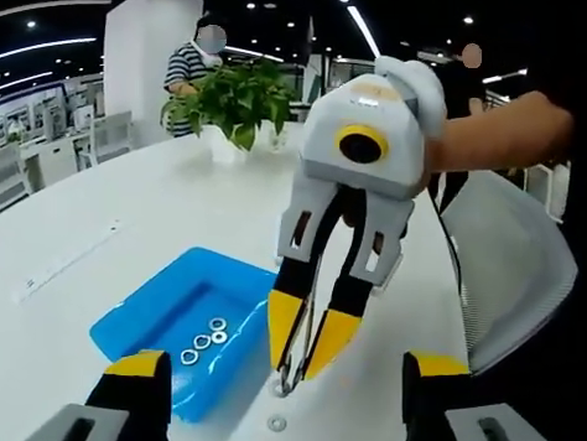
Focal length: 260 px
### Where along the depth axis is the container at column 150, row 312, counting from the camera (cm)? Answer in JSON.
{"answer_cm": 23.4}

### Tell me how far into the scene the surface at column 182, row 290 sits, measured from the camera. In cm, please. Answer in JSON.
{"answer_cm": 27.9}

### Would the loose washer at column 278, row 424 be farther from the viewpoint than the surface at column 93, row 318? Answer in JSON.
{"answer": false}

### Can you measure the loose washer at column 278, row 424 to the container at column 150, row 312 (cm)? Answer in JSON.
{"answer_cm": 17.0}

### The surface at column 363, row 394 is how far from the camera (cm)? Answer in JSON.
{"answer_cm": 19.5}

